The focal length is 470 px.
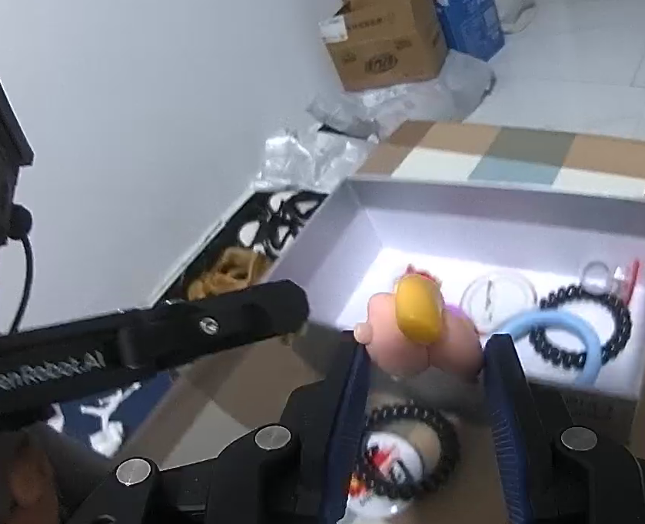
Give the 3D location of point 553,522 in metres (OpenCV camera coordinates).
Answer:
(0.034, 0.043, 0.061)

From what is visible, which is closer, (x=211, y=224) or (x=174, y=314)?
(x=174, y=314)

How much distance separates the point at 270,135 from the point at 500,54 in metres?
0.761

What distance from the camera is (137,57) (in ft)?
2.933

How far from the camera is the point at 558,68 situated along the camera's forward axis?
3.655ft

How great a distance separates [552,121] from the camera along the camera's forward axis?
979mm

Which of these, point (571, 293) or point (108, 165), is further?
point (108, 165)

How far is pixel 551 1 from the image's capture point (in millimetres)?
1444

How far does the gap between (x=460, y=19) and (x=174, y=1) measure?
76.1 cm

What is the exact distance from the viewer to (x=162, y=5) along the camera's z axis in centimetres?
88.9

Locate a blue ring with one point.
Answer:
(556, 332)

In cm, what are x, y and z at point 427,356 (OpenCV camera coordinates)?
(2.4, 2.3, 11.0)

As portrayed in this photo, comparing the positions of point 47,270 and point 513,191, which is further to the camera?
point 47,270

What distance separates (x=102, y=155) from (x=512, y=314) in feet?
3.017

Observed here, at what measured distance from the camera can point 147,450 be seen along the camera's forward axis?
11.18 inches

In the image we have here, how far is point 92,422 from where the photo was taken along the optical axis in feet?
2.612

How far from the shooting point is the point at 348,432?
8.9cm

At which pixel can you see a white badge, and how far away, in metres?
[408, 457], 0.204 metres

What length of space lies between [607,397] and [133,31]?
1.039 m

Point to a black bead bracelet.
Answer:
(592,306)
